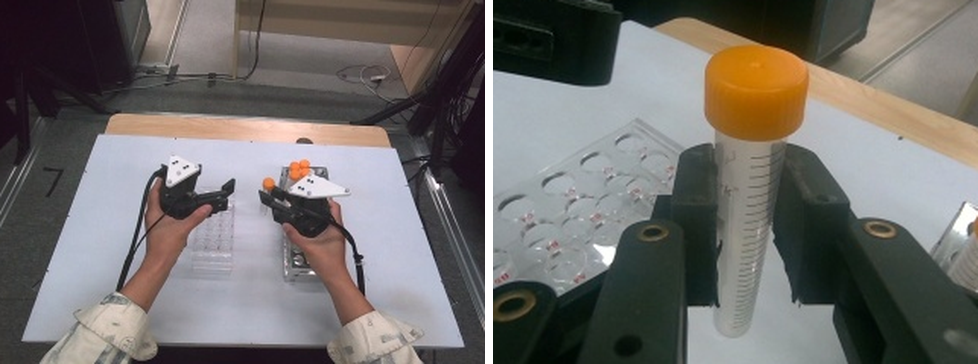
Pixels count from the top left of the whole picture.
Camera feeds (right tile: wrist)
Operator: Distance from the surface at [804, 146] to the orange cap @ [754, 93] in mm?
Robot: Estimated: 280 millimeters.
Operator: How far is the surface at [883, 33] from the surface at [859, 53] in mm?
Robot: ~347 millimeters
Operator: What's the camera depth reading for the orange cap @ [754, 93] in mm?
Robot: About 65 millimeters from the camera.
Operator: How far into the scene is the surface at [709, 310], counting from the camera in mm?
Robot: Roughly 224 millimeters.
